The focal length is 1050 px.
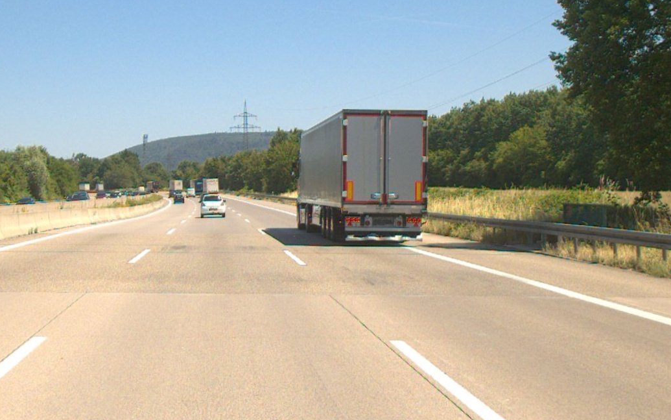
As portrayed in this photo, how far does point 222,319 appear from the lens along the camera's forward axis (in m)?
12.8

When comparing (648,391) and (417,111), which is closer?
(648,391)

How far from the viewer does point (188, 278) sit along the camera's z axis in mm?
18664

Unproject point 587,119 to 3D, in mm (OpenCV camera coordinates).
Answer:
(7499, -2604, 32069)

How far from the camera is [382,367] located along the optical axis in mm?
9469

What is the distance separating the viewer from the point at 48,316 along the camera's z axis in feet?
41.9

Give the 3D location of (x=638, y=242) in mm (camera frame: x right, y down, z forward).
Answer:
(6644, 678, 23803)

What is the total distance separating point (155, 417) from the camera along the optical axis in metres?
7.22

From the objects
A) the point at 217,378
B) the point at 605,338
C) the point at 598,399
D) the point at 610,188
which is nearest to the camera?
the point at 598,399

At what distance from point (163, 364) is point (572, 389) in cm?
352

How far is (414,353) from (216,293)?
20.3 ft

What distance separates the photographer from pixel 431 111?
3101 cm

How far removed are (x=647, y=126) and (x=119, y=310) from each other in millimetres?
24785

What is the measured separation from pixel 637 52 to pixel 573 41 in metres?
2.71

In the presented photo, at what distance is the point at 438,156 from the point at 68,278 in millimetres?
15195

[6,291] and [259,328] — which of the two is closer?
[259,328]

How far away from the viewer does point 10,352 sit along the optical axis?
994 centimetres

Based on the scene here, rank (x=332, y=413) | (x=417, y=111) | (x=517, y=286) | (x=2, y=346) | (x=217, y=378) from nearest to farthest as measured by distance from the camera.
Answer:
(x=332, y=413) → (x=217, y=378) → (x=2, y=346) → (x=517, y=286) → (x=417, y=111)

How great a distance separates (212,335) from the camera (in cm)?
1140

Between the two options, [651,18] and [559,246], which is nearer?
[559,246]

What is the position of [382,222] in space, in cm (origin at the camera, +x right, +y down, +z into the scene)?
(135, 34, 3075)

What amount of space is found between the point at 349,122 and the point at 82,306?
17178 mm

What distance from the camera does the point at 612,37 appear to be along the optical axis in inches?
1152
